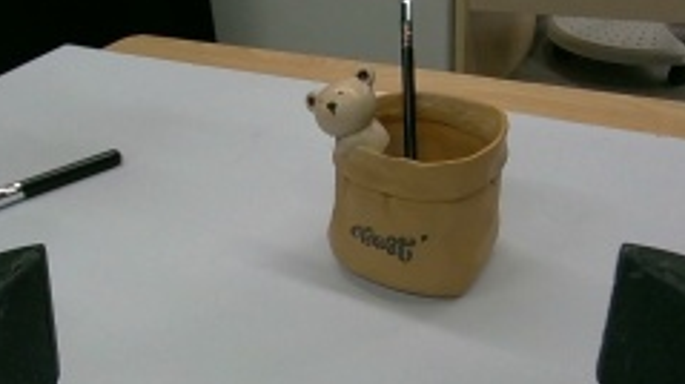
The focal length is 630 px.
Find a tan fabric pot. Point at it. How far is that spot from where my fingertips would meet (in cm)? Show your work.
Where the fingertips would meet: at (320, 267), depth ≈ 11.2 cm
Tan fabric pot: at (414, 227), depth ≈ 27.4 cm
Ahead = object depth − fingertip depth = 27.4 − 11.2 = 16.2 cm
Right of the fingertips ≈ 5.4 cm
Down from the fingertips ≈ -0.8 cm
Straight-line distance = √(ahead² + right² + down²) = √(16.2² + 5.4² + (-0.8)²) = 17.1 cm
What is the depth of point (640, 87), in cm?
170.9
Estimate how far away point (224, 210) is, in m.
0.389
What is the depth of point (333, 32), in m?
1.707
